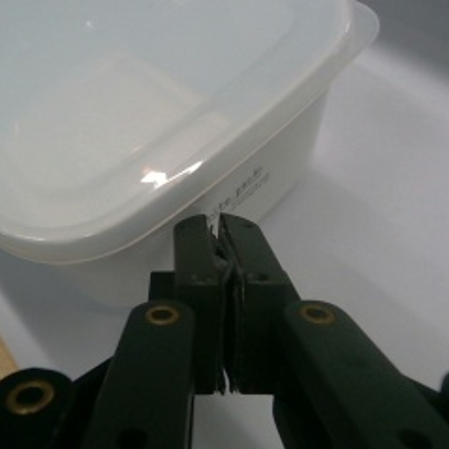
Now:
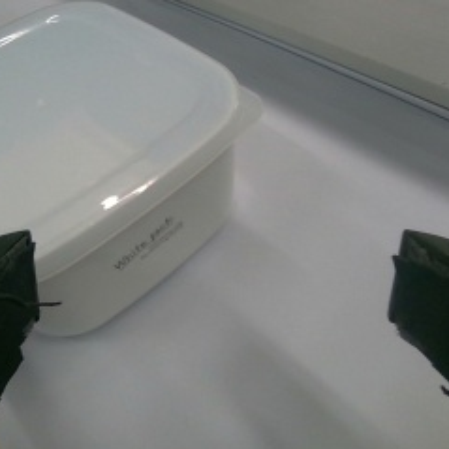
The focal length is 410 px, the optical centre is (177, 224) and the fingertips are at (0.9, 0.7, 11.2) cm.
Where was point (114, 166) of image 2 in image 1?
[175, 122]
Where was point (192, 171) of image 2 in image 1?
[279, 124]
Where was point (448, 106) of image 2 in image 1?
out of view
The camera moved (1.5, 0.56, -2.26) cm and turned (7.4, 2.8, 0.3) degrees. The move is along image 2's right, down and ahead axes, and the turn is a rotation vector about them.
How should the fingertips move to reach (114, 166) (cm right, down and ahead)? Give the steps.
Same point in image 1: (175, 122)
Lens distortion: small
Without the rotation = (175, 122) rotated by (-7.4, -2.8, -0.3) degrees = (155, 177)
Shift in x = 155 - 114 = 41 px
Pixels from centre = 155 - 177 = -22 px
Depth = (focal length × move right - pixels from centre × move ahead) / shift = (410 × 1.5 - (-22) × (-2.26)) / 41 = (615 - 49.72) / 41 = 565.28 / 41 = 13.8 cm
Right of the camera = (x - centre x) × depth / focal length = (114 - 177) × 13.8 / 410 = -2.1 cm
Down from the camera = (y - centre y) × depth / focal length = (166 - 224) × 13.8 / 410 = -2.0 cm
Offset = (right, down, depth) - fingertips = (-2.1, -2.0, 13.8) - (0.9, 0.7, 11.2) = (-3.0, -2.7, 2.6) cm
Is that point where the fingertips would close? no
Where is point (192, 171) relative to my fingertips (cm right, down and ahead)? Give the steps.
Same point in image 1: (279, 124)
Lens distortion: small
Without the rotation = (279, 124) rotated by (-7.4, -2.8, -0.3) degrees = (256, 179)
Shift in x = 256 - 192 = 64 px
Pixels from centre = 256 - 177 = 79 px
Depth = (focal length × move right - pixels from centre × move ahead) / shift = (410 × 1.5 - 79 × (-2.26)) / 64 = (615 - (-178.54)) / 64 = 793.54 / 64 = 12.4 cm
Right of the camera = (x - centre x) × depth / focal length = (192 - 177) × 12.4 / 410 = 0.5 cm
Down from the camera = (y - centre y) × depth / focal length = (171 - 224) × 12.4 / 410 = -1.6 cm
Offset = (right, down, depth) - fingertips = (0.5, -1.6, 12.4) - (0.9, 0.7, 11.2) = (-0.4, -2.3, 1.2) cm
Is that point where the fingertips would close? no
